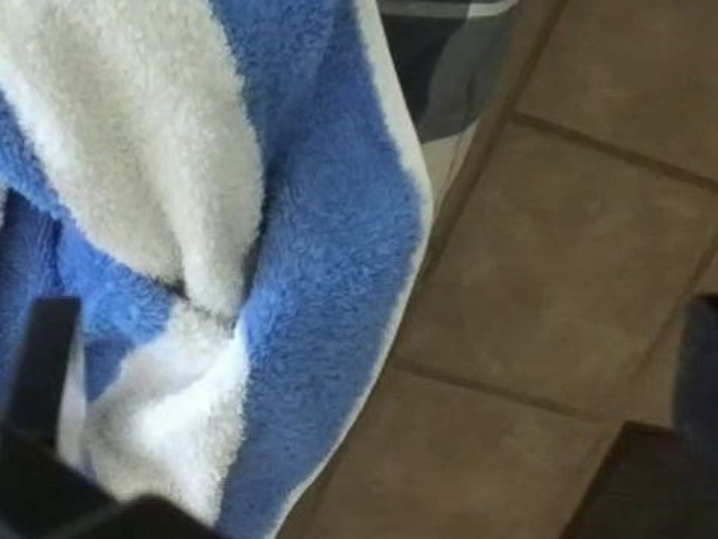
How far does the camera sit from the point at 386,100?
352 millimetres

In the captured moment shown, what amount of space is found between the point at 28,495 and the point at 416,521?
1.24 m

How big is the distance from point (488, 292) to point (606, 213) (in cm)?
14.1

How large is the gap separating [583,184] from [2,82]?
0.94 m

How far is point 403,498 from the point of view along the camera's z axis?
50.85 inches

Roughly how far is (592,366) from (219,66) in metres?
1.02

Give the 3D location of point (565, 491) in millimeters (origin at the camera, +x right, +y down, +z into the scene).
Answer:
(227, 248, 1336)

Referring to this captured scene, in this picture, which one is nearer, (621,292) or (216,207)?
(216,207)

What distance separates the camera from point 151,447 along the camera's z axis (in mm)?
346

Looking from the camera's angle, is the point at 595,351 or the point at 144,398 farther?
the point at 595,351

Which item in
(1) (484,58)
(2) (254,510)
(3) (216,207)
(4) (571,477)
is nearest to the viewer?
(3) (216,207)

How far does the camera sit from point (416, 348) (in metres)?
1.19

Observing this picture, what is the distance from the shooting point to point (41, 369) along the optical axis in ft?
0.42

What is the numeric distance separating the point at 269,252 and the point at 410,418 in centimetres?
92.1

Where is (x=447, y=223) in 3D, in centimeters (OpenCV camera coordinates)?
(8.4, -4.6, 112.7)

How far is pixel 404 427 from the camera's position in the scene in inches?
48.76

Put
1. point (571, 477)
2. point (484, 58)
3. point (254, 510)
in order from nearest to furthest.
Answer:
point (254, 510)
point (484, 58)
point (571, 477)

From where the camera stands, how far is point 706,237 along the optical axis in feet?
4.00

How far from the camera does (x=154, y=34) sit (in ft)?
0.91

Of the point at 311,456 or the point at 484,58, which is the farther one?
the point at 484,58

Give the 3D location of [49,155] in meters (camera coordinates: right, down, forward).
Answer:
(-0.079, -0.029, 0.277)

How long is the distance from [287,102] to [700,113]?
0.90m

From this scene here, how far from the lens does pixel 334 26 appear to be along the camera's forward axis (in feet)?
1.09
